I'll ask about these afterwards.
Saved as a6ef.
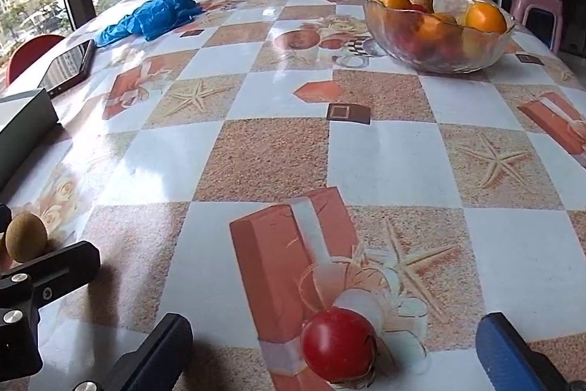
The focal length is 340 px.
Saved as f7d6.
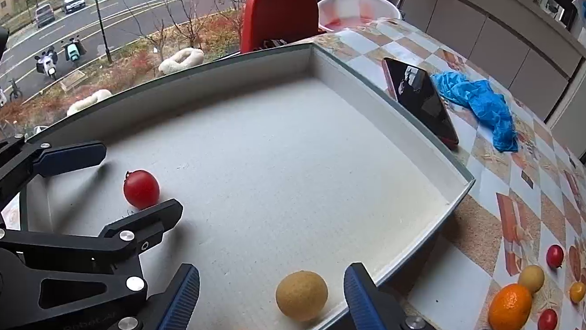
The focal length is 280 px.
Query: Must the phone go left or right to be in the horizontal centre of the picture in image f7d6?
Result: left
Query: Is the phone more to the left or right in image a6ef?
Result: left
